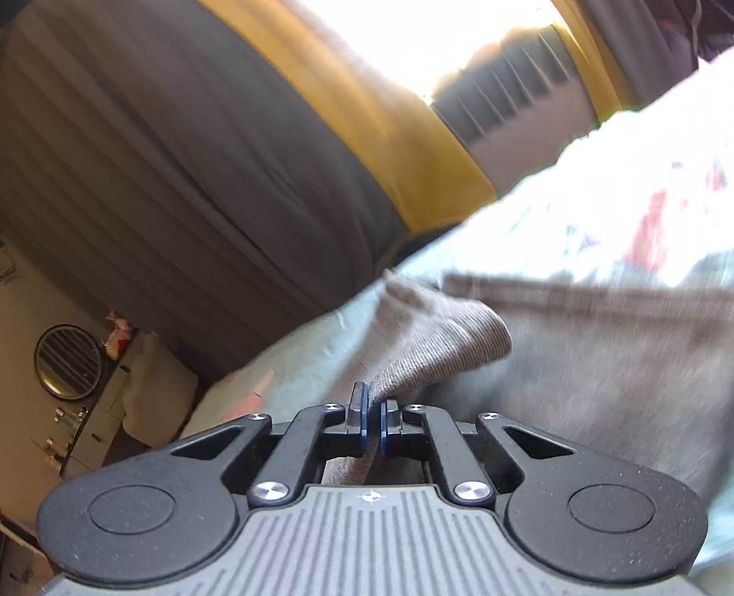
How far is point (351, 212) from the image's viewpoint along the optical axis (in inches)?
42.13

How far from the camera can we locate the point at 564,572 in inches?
1.34

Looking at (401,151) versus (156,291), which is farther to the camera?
(156,291)

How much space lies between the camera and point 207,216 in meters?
1.083

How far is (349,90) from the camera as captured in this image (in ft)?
2.788

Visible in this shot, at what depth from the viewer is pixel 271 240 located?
115.1 cm

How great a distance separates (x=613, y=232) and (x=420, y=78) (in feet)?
2.932

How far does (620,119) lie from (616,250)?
0.209 m

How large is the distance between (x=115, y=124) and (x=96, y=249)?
689 millimetres

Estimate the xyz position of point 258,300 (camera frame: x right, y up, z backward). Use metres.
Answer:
(-0.452, 0.049, -1.335)

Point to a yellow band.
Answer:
[390, 115]

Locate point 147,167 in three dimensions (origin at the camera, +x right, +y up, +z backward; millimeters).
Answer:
(-803, 525, -972)

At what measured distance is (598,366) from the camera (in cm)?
14.7

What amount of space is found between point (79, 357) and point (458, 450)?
7.158ft

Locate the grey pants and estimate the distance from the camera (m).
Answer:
(574,349), 0.165 m

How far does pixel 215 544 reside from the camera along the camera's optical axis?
0.041 m

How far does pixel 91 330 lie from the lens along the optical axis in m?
1.575

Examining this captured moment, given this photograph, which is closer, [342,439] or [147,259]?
[342,439]

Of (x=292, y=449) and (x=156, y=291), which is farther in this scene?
(x=156, y=291)
